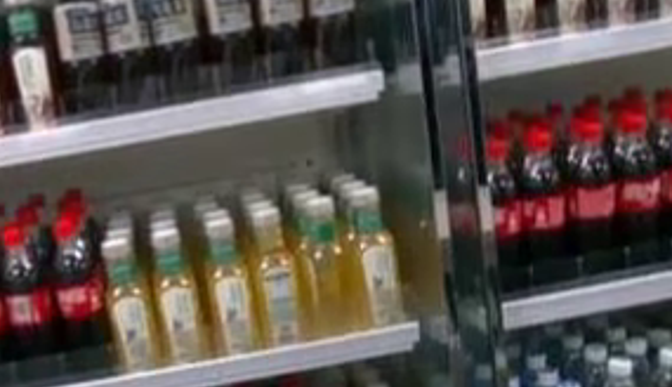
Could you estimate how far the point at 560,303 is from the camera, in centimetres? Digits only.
117.6
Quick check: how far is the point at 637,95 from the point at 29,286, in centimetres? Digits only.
103.9
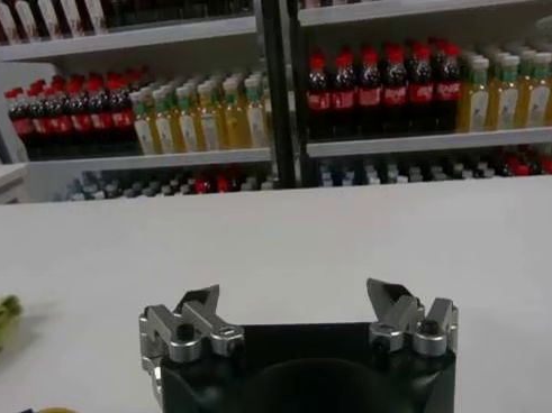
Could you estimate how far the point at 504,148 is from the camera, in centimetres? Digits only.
118.7
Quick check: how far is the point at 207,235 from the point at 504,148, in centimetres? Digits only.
109.2
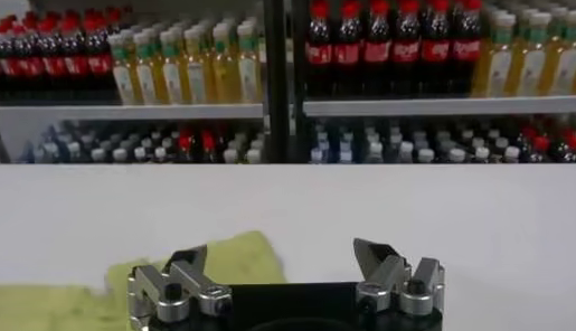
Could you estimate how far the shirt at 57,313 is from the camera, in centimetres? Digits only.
29.8
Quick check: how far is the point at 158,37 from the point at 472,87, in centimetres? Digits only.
85.9
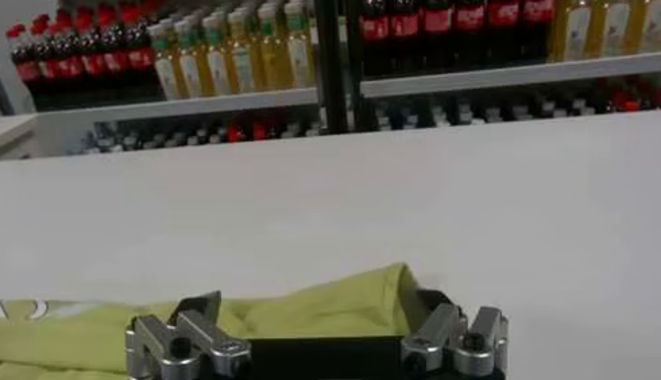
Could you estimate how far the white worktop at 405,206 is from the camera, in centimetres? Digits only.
46.7
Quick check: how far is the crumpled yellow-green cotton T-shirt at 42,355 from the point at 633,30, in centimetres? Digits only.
120.1
